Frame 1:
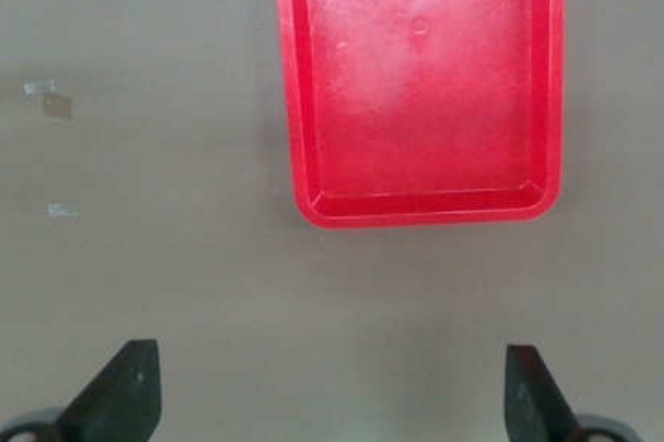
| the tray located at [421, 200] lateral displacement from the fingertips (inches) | right: 2.4 |
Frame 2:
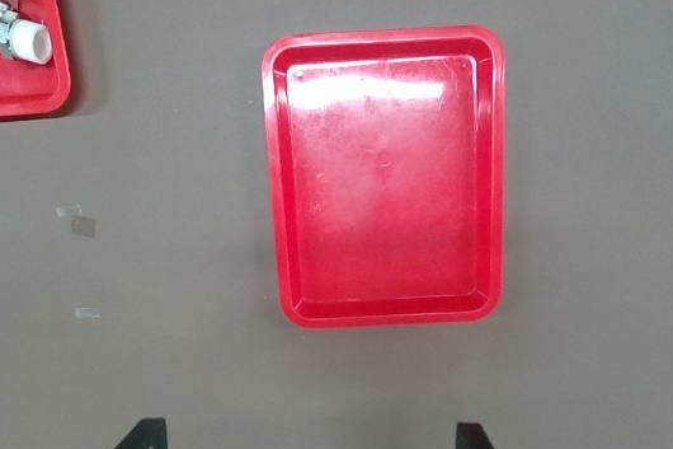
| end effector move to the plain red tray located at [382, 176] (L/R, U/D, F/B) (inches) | right: 2.2, up: 4.0, forward: 17.1 |
